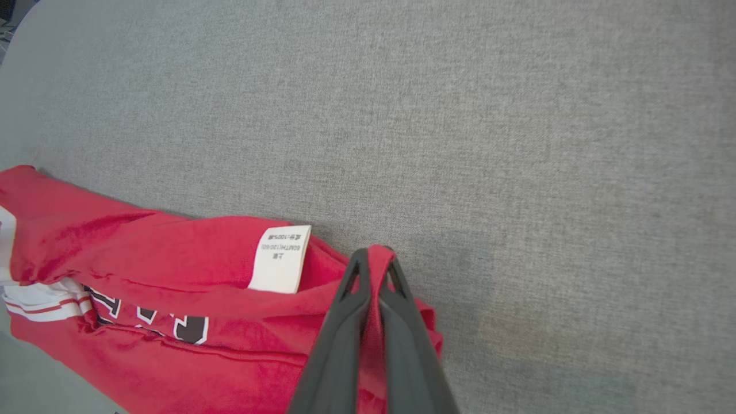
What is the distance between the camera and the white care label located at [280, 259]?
12.1 centimeters
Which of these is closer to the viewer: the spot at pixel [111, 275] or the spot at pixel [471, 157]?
the spot at pixel [471, 157]
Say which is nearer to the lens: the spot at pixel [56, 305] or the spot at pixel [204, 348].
the spot at pixel [204, 348]
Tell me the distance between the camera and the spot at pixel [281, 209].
15.9 centimeters
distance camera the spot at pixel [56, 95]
28.3 centimeters
